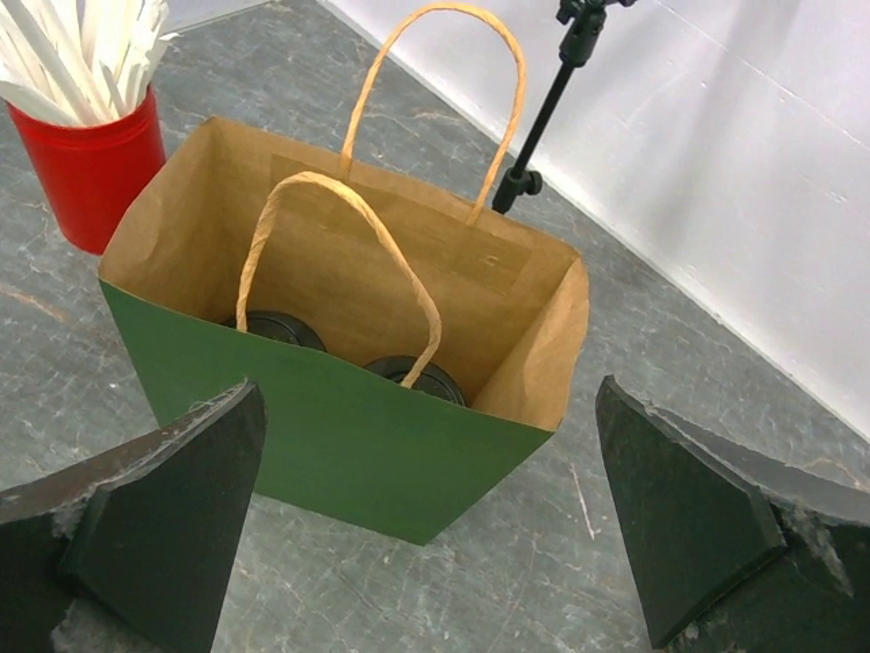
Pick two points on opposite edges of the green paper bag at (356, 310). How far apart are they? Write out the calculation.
Real span ≈ 24.7 cm
Edge pixels: (157, 415), (522, 224)
Apparent span = sqrt((522 - 157)^2 + (415 - 224)^2) = 412 px
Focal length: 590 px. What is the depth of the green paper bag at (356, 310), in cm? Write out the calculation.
Depth = focal length * real span / apparent span = 590 * 24.7 / 412 = 35.4 cm
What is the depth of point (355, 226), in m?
0.338
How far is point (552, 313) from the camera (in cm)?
32.3
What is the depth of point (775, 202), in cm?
61.3
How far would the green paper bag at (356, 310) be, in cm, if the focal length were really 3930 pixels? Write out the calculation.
Depth = focal length * real span / apparent span = 3930 * 24.7 / 412 = 235.6 cm
